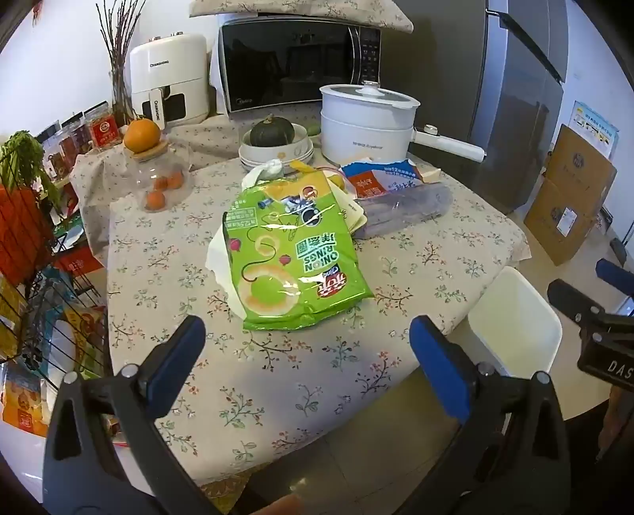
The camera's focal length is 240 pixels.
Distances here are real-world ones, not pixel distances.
Question: What distance is there between pixel (212, 58) and pixel (411, 88)?
Answer: 65.4 cm

Question: Is pixel (420, 396) or is pixel (392, 324) the farther one from the camera?
Answer: Pixel (420, 396)

Question: Seen from the camera, which is farther off, pixel (305, 95) or pixel (411, 88)?
Answer: Pixel (411, 88)

Question: depth of pixel (212, 58)
Answer: 47.4 cm

